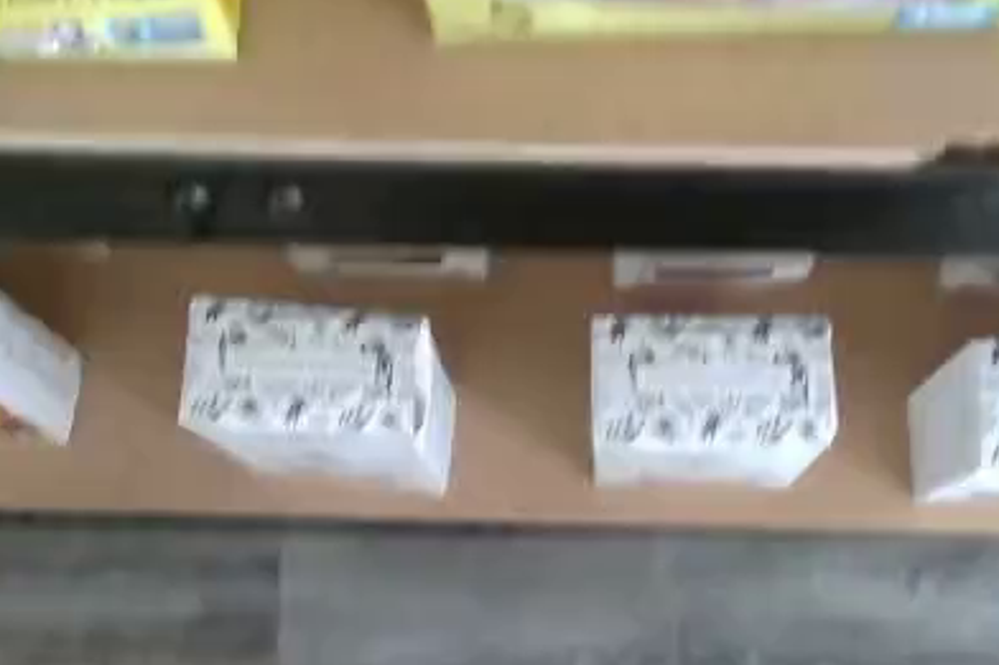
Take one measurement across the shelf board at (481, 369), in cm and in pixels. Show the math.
Actual size ≈ 15.1 cm
Endpoints: (478, 520), (483, 283)
Apparent size = √((483 - 478)² + (520 - 283)²) = 237 px
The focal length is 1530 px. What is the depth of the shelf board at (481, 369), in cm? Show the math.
Depth = focal length · actual size / apparent size = 1530 · 15.1 / 237 = 97.5 cm
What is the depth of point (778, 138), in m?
0.303
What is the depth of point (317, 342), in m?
0.783
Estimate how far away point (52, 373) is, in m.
0.921
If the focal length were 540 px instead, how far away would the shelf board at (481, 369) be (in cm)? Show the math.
Depth = focal length · actual size / apparent size = 540 · 15.1 / 237 = 34.4 cm
